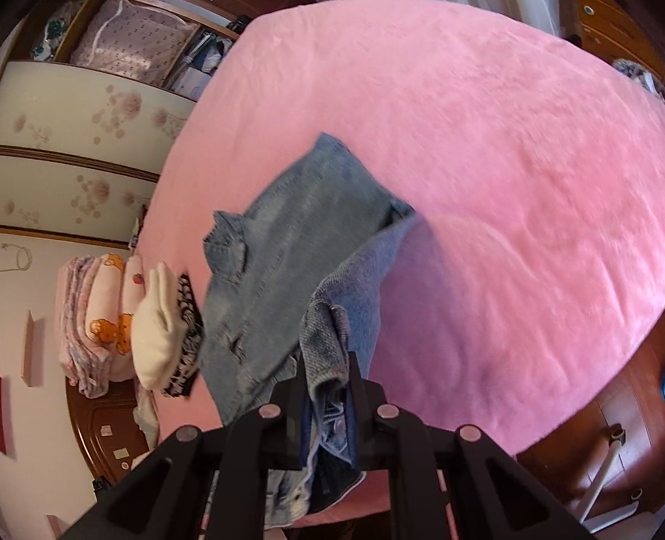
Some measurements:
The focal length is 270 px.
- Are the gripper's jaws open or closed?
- Mostly closed, pinching fabric
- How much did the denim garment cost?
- The photo doesn't show a price, so I can't tell what it cost.
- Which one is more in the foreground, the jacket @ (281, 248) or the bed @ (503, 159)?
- The bed.
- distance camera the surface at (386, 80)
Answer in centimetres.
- Approx. 34.7 cm.
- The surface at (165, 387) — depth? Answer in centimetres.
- Approx. 59.7 cm.
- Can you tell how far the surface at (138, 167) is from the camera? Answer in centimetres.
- Approx. 168.5 cm.
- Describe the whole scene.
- A black gripper is holding part of a blue denim garment over a bed with a fluffy pink cover. Folded bedding and a cream-colored soft item sit at the left, near cabinet panels with a floral pattern. A reddish-brown wooden floor shows at the lower right.
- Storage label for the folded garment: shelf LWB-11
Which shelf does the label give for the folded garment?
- Shelf LWB-11
